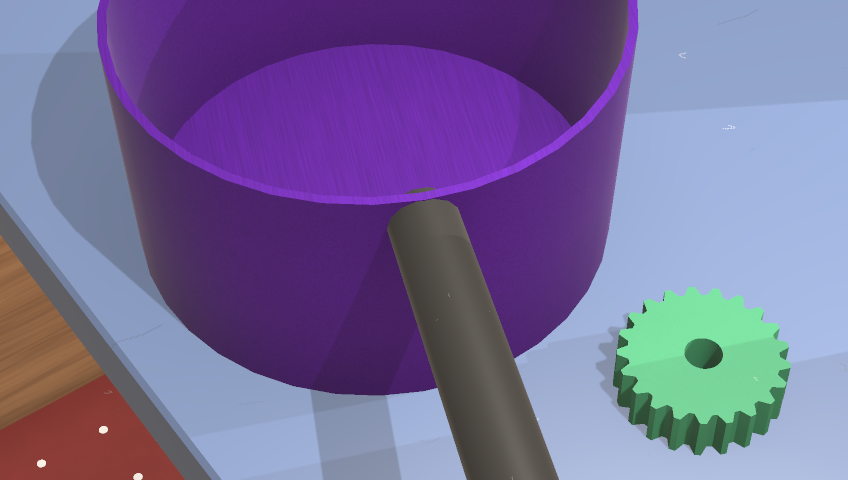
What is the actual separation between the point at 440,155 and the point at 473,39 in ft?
0.172

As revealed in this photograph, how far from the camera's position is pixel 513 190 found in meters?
0.548

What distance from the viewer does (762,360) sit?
0.595m

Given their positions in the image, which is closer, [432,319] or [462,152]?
[432,319]

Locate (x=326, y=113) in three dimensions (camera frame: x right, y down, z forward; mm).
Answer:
(-36, -46, 687)

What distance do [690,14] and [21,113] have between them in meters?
0.258

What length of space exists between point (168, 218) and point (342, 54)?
0.149 m

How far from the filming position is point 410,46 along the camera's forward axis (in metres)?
0.710

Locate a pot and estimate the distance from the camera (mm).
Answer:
(376, 137), 679 mm

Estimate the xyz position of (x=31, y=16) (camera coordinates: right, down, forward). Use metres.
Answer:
(-0.152, -0.087, 0.728)

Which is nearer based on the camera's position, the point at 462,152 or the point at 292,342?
the point at 292,342

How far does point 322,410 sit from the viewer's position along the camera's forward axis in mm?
604

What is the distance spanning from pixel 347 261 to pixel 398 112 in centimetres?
14.3

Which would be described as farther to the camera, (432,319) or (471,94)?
(471,94)

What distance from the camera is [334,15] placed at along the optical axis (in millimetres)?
698

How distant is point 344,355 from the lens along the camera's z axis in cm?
59.2

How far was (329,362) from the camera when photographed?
0.595m

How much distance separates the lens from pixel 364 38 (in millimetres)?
709
